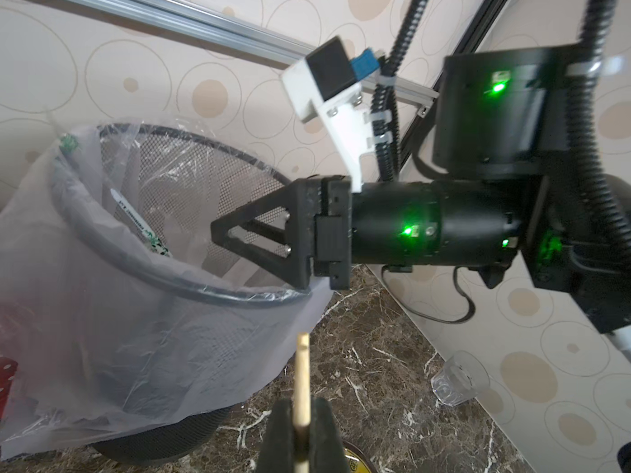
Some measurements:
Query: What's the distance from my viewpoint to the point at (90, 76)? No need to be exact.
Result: Estimated at 369 millimeters.
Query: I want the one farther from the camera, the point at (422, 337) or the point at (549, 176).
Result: The point at (422, 337) is the more distant one.
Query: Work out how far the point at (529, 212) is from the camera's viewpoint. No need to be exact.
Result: Roughly 191 millimeters from the viewpoint.
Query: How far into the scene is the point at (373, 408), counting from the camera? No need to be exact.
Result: About 578 millimeters from the camera.
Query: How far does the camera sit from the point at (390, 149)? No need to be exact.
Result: Somewhere near 225 millimeters.
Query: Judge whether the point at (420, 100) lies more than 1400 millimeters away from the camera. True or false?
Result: False.
